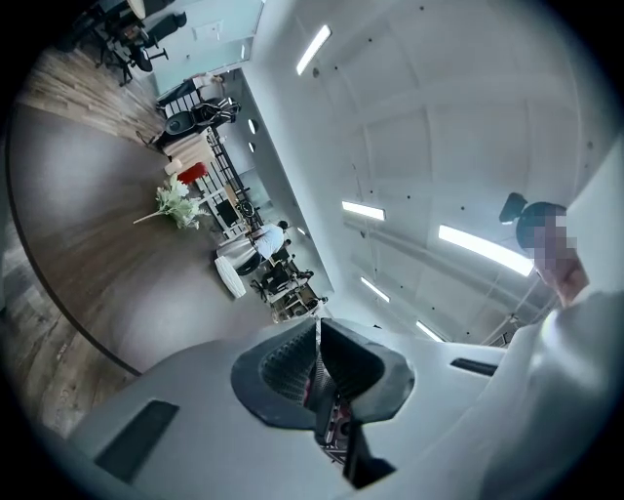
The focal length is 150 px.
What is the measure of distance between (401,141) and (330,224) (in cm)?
295.5

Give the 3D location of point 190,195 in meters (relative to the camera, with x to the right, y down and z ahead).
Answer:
(-2.250, -0.917, 2.103)

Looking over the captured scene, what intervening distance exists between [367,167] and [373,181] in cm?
34.5

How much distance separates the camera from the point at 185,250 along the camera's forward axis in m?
0.418

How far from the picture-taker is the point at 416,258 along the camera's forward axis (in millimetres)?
2787

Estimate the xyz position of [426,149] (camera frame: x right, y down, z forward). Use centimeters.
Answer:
(168.8, -147.8, 168.9)

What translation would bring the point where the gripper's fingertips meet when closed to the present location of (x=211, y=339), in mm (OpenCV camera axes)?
(-297, 203, 207)

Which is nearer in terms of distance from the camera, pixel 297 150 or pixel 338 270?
pixel 297 150

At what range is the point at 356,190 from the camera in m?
3.526

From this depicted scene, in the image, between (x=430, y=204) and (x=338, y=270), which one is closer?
(x=430, y=204)

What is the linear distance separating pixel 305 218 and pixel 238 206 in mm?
2100

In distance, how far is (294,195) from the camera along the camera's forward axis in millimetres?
3736

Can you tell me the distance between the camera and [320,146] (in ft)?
11.088

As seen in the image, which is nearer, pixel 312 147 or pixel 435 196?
pixel 435 196

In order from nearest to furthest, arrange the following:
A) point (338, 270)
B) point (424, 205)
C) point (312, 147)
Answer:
point (424, 205), point (312, 147), point (338, 270)

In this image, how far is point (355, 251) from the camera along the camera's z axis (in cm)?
492.4

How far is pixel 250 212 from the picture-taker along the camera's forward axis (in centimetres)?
258.0

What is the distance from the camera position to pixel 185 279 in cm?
34.8

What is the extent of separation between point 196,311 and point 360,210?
2742 millimetres

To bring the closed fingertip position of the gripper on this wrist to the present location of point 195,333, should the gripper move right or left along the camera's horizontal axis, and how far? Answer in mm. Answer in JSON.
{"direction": "left", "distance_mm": 307}

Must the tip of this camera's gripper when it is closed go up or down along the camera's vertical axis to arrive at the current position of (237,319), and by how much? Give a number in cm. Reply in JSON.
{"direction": "down", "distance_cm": 25.1}

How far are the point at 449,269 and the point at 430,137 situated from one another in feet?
7.349

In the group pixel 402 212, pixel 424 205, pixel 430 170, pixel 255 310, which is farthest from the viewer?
pixel 402 212

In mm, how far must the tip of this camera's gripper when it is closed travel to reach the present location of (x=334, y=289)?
5899

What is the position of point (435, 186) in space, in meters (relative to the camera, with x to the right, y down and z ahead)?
(1.896, -0.964, 1.863)

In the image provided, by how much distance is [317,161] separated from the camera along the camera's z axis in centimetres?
360.5

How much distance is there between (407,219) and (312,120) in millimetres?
3232
